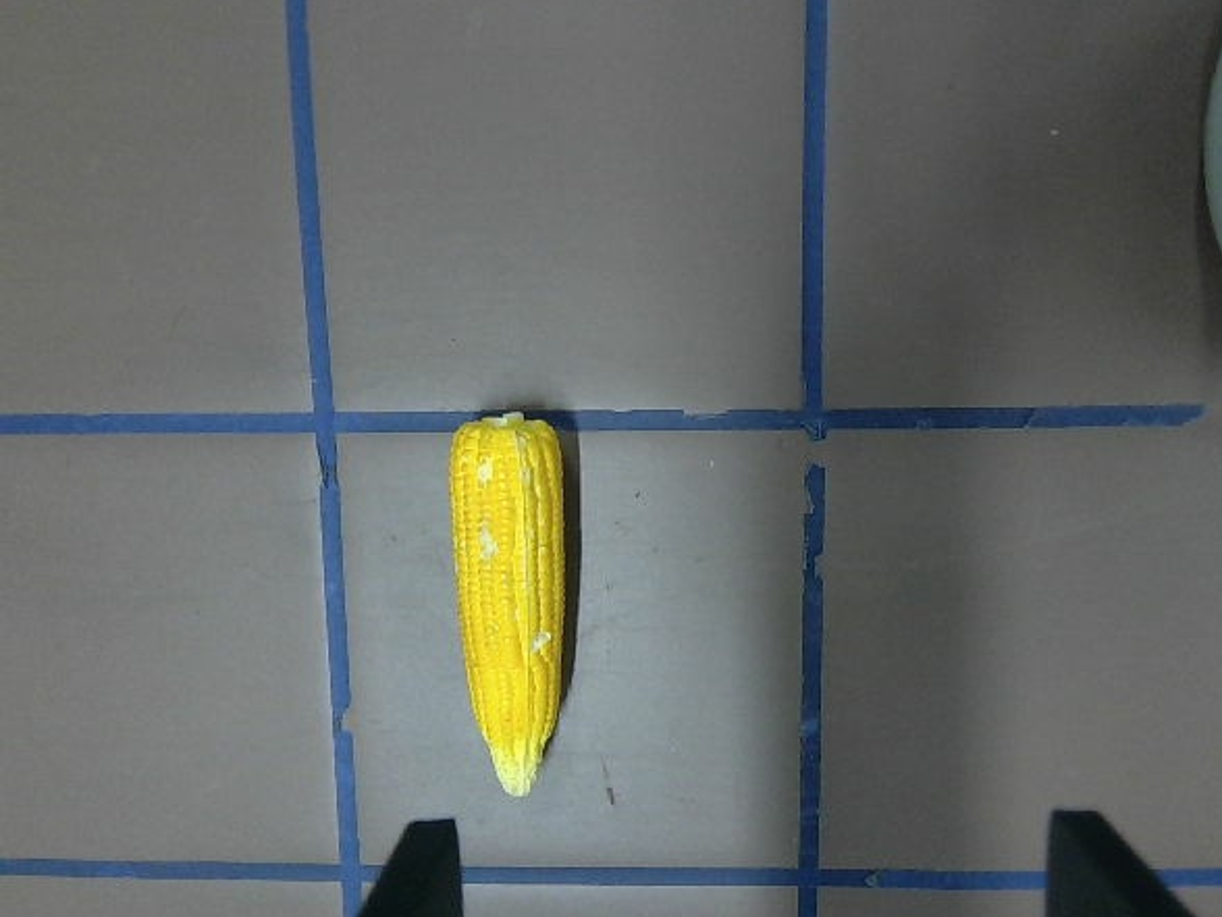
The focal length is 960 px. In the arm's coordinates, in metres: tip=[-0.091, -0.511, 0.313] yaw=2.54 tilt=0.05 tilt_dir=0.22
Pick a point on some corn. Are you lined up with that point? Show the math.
Corn: pixel (506, 473)
Going straight down, the gripper lands at: (718, 516)
Gap right in the picture: about -0.096 m
Gap up in the picture: about 0.028 m
Picture right, in the arm's axes = (cos(yaw), sin(yaw)) = (cos(2.54), sin(2.54)) = (-0.824, 0.566)
Picture up, in the arm's axes = (-sin(yaw), cos(yaw)) = (-0.566, -0.824)
Move = gap right * picture right + gap up * picture up = -0.096 * (-0.824, 0.566) + 0.028 * (-0.566, -0.824) = (0.063, -0.077) m
New position = tip + move = (-0.091, -0.511) + (0.063, -0.077) = (-0.028, -0.588) m
Distance to move = sqrt(0.063^2 + (-0.077)^2) = 0.099 m
Lined up (within 0.02 m)? 0.099 >= 0.02, so no
